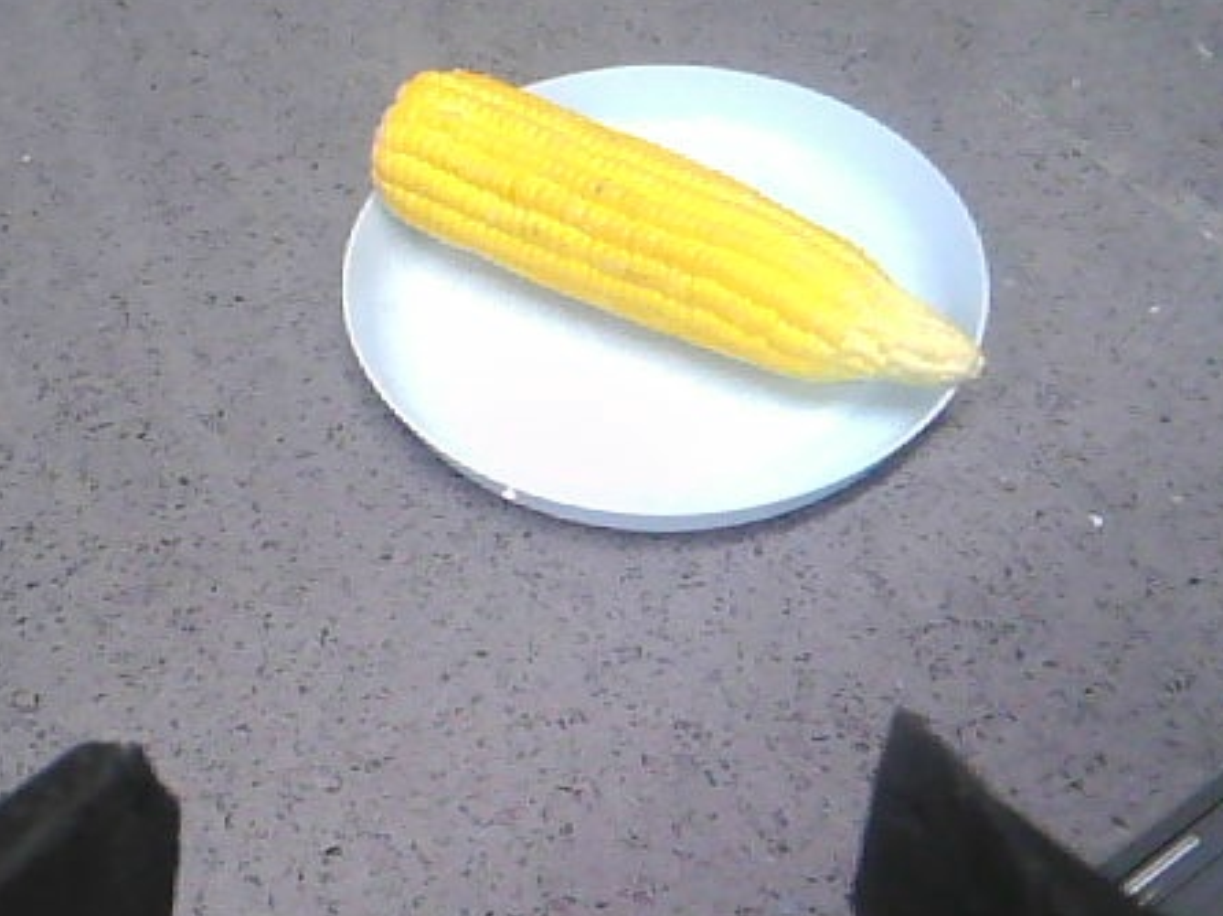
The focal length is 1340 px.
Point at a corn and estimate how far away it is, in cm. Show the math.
Pixel: (654, 229)
Edges: (379, 124), (974, 370)
Size in pixels = √((974 − 379)² + (370 − 124)²) = 644 px
Physical size ≈ 17.9 cm
Distance = focal length × physical size ÷ size in pixels = 1340 × 17.9 ÷ 644 = 37.2 cm
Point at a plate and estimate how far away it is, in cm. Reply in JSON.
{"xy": [571, 420], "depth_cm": 37.2}
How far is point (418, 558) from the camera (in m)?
0.354
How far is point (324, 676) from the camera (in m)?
0.334
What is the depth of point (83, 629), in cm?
34.6
